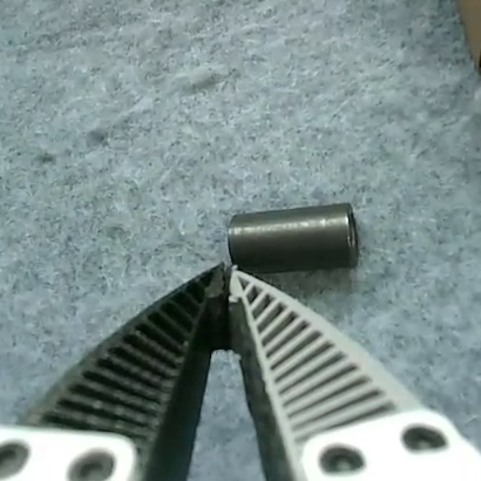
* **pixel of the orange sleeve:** not in frame
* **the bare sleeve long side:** 0.04m
